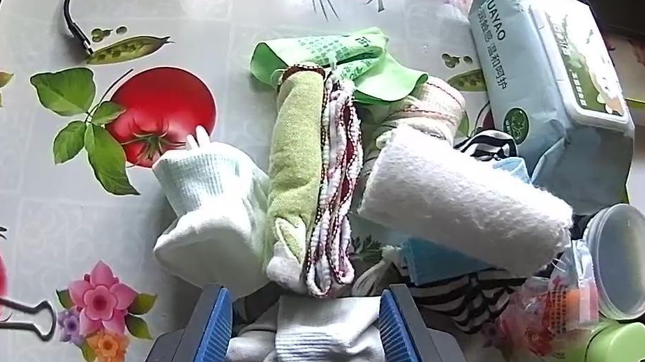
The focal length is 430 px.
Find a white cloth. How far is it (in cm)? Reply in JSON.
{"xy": [217, 192], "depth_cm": 19.6}
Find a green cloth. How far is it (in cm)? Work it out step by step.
Location: (294, 145)
Edges: (268, 177), (320, 182)
Size in the image = √((320 − 268)² + (182 − 177)²) = 52 px
Physical size ≈ 2.4 cm
Distance = focal length × physical size / size in the image = 430 × 2.4 / 52 = 19.8 cm
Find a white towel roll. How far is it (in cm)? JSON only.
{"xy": [426, 189], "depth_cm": 19.2}
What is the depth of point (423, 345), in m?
0.091
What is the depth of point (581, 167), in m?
0.232
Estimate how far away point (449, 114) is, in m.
0.233
